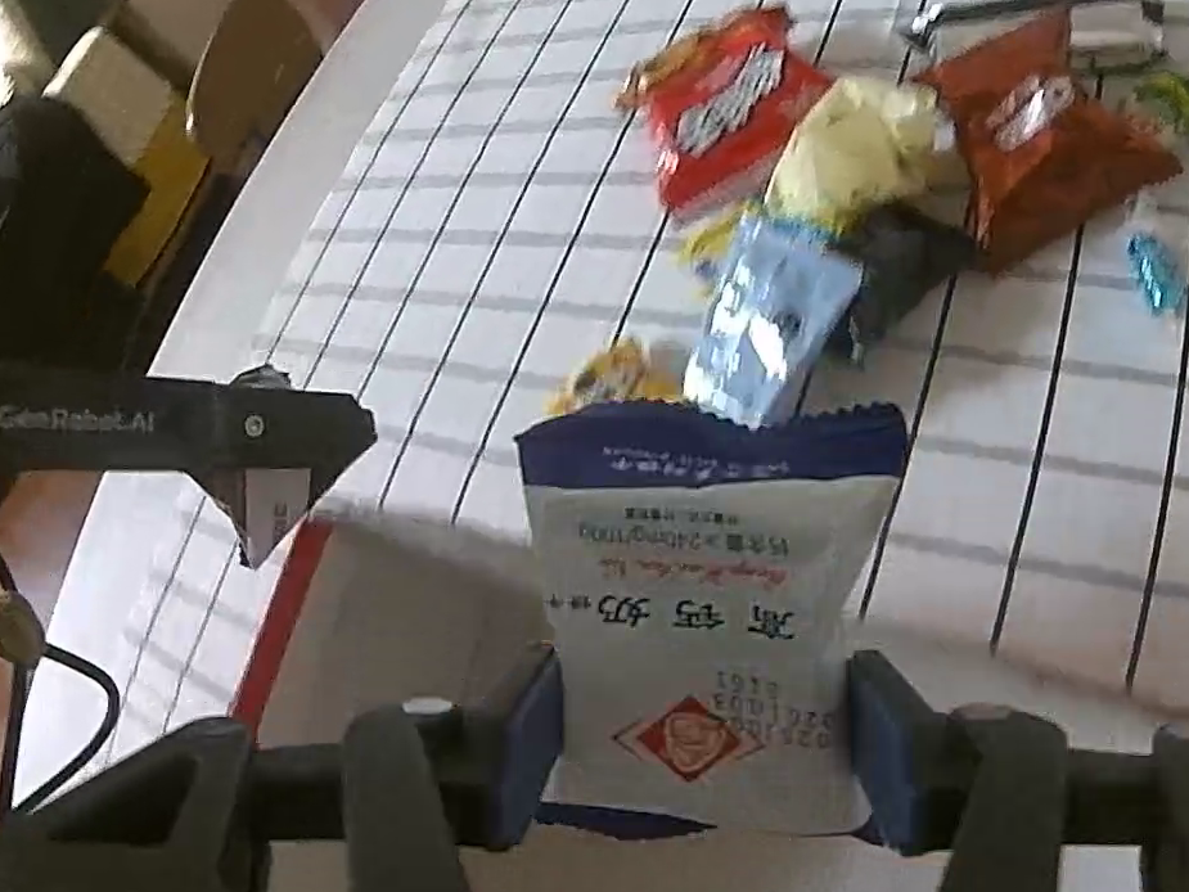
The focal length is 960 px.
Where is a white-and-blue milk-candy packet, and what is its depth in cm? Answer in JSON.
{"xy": [710, 585], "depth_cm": 13.5}
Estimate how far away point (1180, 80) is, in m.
0.348
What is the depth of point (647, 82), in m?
0.437
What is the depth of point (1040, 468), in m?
0.322
